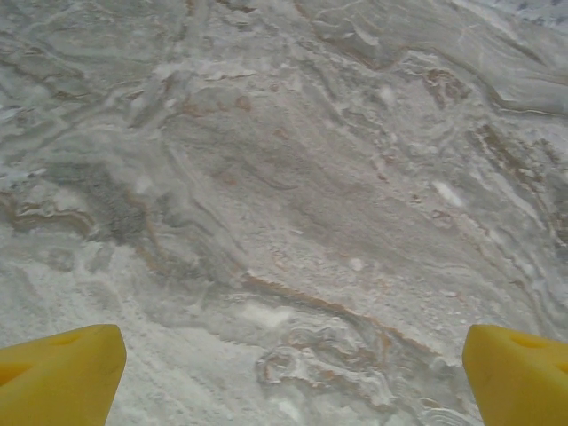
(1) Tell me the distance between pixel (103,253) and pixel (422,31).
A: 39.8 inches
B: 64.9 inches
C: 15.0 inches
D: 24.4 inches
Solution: C
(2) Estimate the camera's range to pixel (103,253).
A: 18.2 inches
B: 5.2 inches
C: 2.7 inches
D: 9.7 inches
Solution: D
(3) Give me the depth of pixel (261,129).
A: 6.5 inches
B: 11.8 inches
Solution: B
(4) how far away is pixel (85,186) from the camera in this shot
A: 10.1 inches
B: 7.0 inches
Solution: A
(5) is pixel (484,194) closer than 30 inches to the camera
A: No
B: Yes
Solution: B
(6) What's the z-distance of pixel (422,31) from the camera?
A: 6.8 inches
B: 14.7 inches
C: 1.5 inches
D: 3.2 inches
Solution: B
